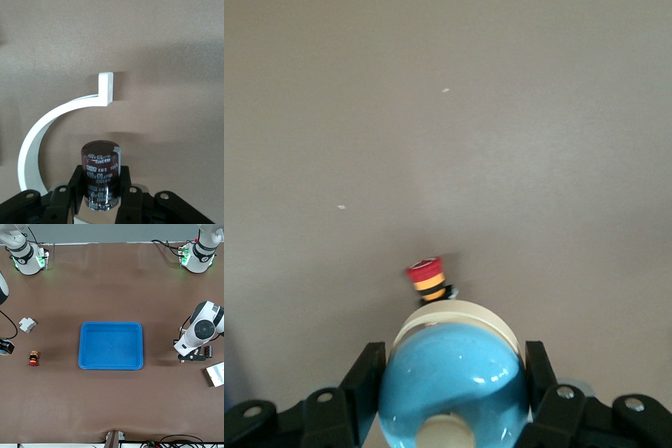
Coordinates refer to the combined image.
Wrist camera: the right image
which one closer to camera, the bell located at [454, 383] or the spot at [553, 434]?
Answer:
The spot at [553, 434] sits closer.
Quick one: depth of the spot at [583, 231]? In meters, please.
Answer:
Roughly 0.387 metres from the viewpoint.
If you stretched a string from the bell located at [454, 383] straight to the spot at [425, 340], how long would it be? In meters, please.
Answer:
Looks like 0.019 metres.
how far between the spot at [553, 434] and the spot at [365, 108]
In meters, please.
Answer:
Just about 0.369 metres.
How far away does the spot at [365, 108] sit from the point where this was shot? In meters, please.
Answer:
I'd say 0.391 metres.
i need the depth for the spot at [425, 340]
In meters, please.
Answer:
0.134 metres or so.
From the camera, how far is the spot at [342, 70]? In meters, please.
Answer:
Looks like 0.389 metres.
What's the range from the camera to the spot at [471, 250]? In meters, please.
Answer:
0.394 metres or so.
